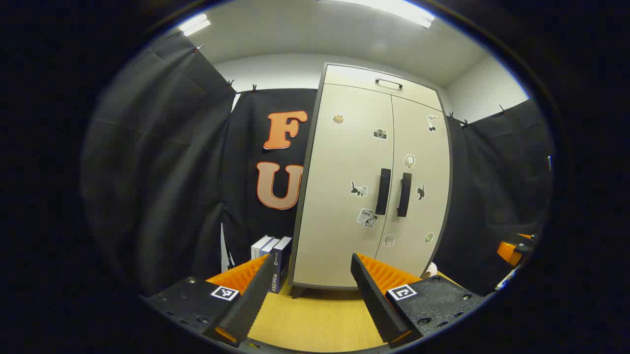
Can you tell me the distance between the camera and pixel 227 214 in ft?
3.421

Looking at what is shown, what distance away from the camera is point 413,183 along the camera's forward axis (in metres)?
0.458

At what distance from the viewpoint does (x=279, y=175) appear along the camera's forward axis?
3.485 ft

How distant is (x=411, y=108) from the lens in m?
0.470

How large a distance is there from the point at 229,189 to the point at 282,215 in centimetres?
45.5

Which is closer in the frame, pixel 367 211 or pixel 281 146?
pixel 367 211

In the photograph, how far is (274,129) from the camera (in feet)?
3.575

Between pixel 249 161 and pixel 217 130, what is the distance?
0.369 metres

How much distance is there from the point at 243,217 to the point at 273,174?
0.451m

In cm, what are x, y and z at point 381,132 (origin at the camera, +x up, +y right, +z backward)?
(18.4, 23.0, -47.8)

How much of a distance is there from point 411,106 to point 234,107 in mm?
1276

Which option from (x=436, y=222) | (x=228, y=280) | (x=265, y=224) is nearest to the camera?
(x=228, y=280)

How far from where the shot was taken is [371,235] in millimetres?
467

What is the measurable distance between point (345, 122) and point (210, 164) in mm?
925

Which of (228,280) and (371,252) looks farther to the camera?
(371,252)

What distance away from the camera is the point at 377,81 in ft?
1.592

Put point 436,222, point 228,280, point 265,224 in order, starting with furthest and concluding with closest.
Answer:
point 265,224 → point 436,222 → point 228,280

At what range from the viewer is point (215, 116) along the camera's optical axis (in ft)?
2.889

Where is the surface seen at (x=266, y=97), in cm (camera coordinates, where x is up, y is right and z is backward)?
(78.6, -40.4, -111.8)

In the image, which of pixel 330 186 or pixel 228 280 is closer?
pixel 228 280

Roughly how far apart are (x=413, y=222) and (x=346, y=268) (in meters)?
0.299

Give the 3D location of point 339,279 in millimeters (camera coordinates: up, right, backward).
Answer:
(-422, 94, -469)

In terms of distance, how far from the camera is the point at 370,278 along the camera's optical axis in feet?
0.307
